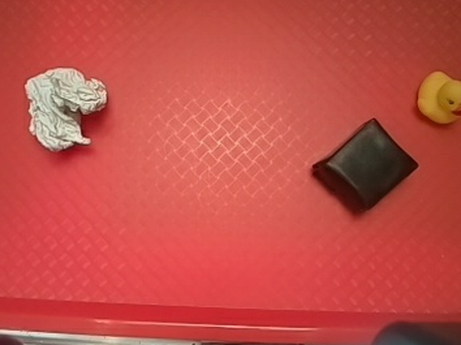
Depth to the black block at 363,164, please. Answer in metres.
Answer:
0.273 metres
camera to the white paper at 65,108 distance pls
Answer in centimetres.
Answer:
27.7 centimetres
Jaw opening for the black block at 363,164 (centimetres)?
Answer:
5.1 centimetres
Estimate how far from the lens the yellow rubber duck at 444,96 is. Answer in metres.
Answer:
0.276 metres
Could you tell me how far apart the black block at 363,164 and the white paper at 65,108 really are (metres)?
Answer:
0.196 metres
